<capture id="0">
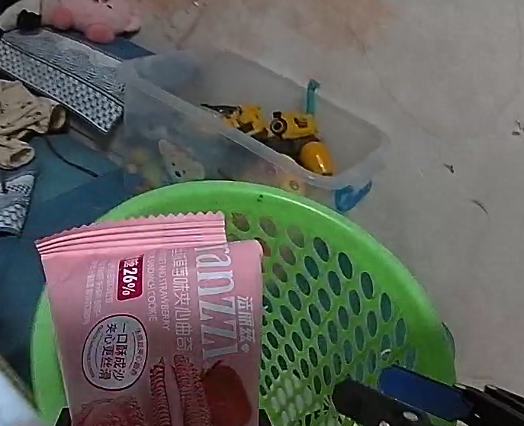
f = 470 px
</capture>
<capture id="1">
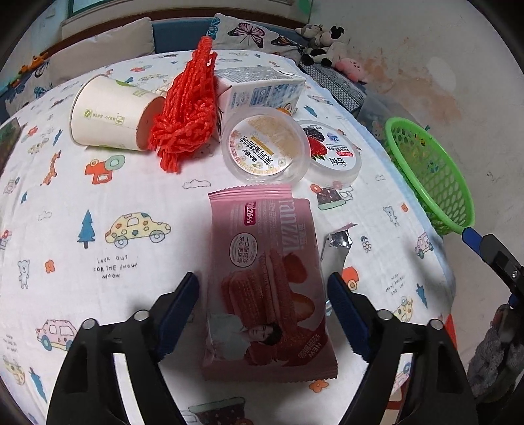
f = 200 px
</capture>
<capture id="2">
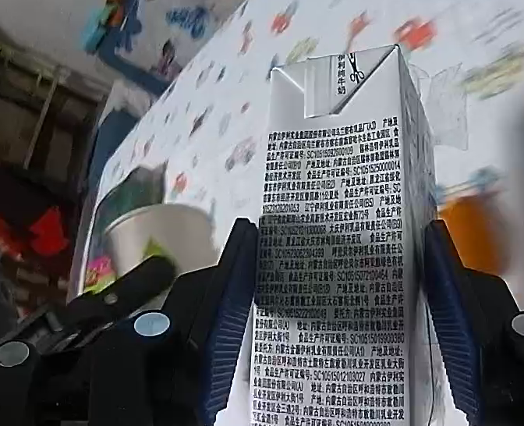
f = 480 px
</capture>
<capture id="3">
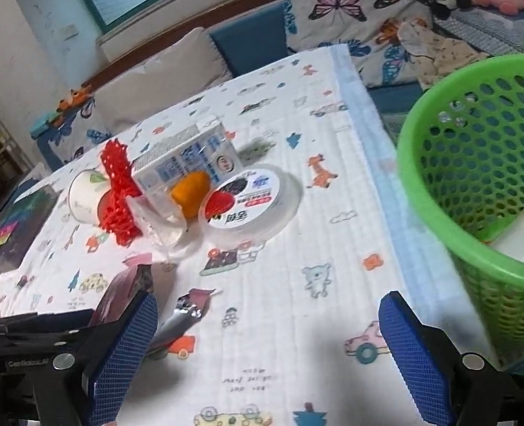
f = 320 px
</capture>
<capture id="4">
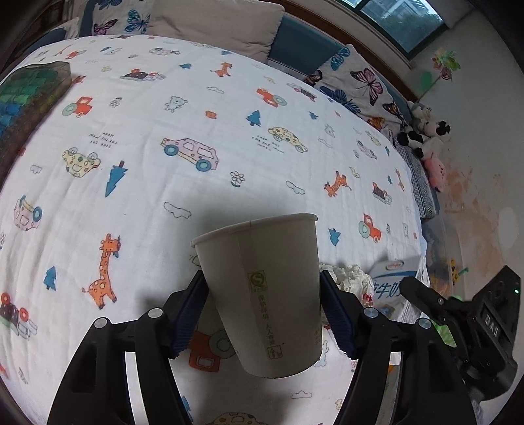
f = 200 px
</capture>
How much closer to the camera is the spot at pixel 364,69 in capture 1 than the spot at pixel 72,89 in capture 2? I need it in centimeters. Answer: 128 centimeters
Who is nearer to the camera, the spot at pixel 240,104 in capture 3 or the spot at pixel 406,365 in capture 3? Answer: the spot at pixel 406,365 in capture 3
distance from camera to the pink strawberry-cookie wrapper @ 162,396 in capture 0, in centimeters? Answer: roughly 9 centimeters
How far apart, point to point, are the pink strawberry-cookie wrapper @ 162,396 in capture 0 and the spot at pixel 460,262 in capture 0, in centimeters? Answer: roughly 89 centimeters
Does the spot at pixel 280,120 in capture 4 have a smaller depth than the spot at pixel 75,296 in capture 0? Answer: no
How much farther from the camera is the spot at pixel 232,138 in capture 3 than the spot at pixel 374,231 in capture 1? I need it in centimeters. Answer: 24 centimeters
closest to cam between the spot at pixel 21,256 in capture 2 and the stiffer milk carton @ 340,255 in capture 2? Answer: the stiffer milk carton @ 340,255 in capture 2
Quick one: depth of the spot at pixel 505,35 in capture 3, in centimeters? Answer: roughly 63 centimeters
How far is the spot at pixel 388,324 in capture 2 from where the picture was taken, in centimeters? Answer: roughly 10 centimeters
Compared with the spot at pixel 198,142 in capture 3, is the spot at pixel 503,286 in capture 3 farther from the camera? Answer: no
